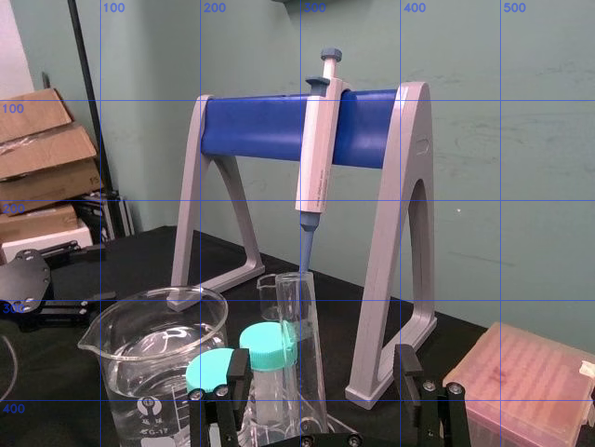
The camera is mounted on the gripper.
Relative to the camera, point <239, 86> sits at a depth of 39.7 in.
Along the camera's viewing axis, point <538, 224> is 24.2 in out.
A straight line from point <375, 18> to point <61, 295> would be 29.1 in long.
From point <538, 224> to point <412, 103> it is 18.0 in.
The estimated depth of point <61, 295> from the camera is 21.9 in.
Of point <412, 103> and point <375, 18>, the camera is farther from point <375, 18>.
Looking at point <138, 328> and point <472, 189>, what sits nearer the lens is point <138, 328>.
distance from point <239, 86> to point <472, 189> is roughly 26.5 in
